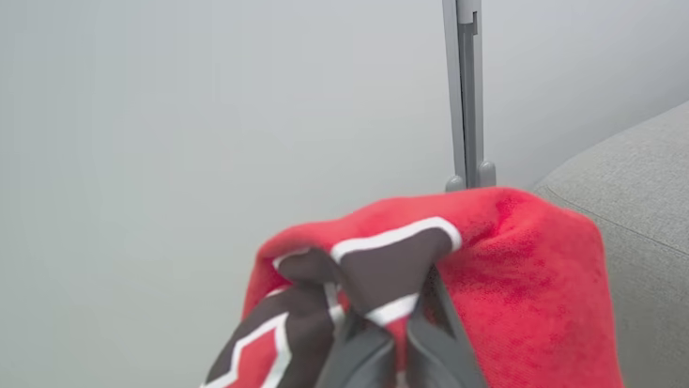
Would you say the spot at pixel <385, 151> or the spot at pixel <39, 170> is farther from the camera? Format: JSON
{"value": "spot at pixel <385, 151>"}
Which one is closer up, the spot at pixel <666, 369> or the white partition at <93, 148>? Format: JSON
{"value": "spot at pixel <666, 369>"}
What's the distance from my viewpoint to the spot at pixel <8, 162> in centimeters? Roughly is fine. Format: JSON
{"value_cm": 51}
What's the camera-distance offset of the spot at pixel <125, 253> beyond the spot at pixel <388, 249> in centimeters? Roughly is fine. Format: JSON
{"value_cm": 51}
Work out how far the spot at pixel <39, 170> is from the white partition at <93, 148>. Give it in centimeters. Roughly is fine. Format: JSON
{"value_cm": 5}
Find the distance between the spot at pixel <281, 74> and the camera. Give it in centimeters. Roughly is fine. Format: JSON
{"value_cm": 61}
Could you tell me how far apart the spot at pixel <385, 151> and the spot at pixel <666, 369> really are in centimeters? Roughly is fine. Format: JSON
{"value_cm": 48}
